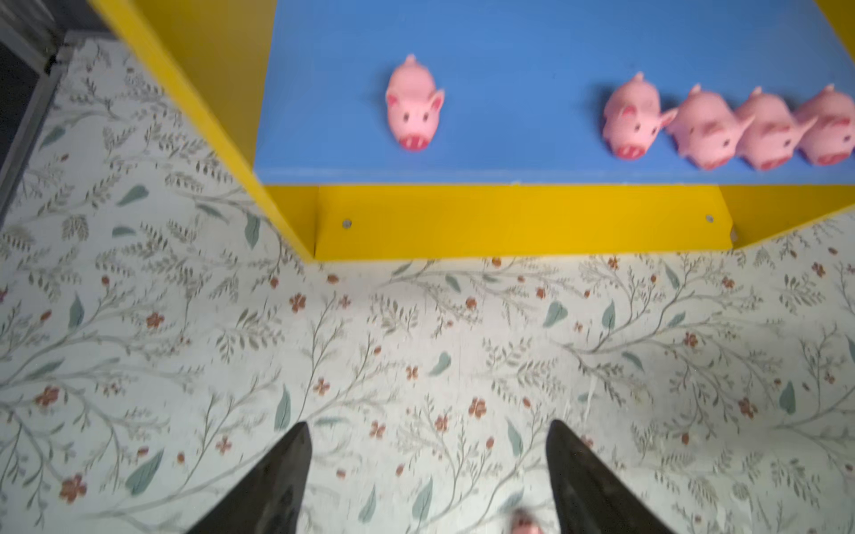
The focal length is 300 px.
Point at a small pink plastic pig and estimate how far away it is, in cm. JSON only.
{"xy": [414, 99], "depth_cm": 17.2}
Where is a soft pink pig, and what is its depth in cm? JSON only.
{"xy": [705, 128], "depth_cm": 19.3}
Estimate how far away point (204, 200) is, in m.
0.320
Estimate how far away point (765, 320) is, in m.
0.335
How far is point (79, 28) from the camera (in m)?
0.396
